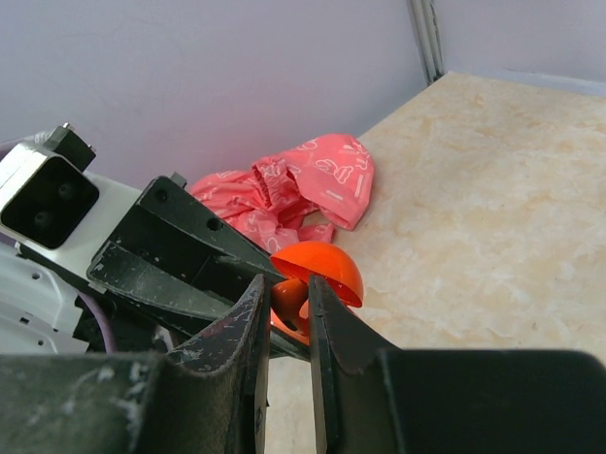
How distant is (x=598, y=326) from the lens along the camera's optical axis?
13.96 inches

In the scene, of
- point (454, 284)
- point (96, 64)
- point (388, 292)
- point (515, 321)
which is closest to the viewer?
point (515, 321)

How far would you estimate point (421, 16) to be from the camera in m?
0.76

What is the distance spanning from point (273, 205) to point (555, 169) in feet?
1.27

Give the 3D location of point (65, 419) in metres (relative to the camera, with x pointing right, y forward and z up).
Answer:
(-0.019, 0.030, -0.015)

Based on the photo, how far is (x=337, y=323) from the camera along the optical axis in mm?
94

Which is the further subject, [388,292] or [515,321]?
[388,292]

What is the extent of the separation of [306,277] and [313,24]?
0.66 meters

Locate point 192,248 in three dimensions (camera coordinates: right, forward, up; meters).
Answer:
(-0.062, 0.214, -0.012)

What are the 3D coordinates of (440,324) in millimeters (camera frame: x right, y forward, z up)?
(153, 421, -109)

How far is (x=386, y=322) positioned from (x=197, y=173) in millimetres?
447

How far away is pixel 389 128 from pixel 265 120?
0.788 feet

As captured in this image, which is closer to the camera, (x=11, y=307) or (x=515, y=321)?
(x=11, y=307)

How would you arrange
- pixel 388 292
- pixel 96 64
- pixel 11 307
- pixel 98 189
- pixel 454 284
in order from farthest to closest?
pixel 96 64 → pixel 388 292 → pixel 454 284 → pixel 11 307 → pixel 98 189

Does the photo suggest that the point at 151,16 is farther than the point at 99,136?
No

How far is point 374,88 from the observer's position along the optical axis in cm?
80.6

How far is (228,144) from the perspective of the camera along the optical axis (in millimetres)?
713

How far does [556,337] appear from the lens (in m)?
0.36

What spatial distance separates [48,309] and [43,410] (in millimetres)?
338

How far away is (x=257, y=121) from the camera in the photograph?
2.357 ft

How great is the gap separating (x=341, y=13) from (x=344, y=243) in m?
0.44

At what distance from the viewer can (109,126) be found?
607 mm

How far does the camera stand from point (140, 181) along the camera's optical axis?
0.67 meters
